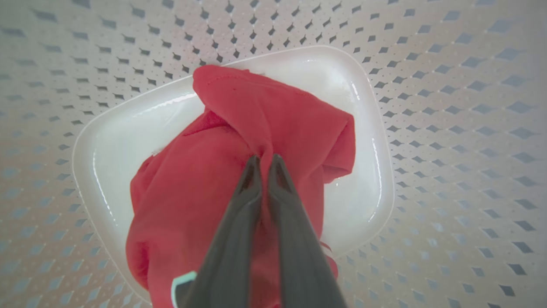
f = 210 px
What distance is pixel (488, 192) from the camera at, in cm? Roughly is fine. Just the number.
13
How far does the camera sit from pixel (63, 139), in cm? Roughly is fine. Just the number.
14
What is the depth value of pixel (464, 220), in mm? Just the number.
150
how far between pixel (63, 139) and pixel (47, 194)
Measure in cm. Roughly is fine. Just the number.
4
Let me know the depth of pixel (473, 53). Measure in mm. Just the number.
113
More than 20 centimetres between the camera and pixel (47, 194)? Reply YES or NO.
NO
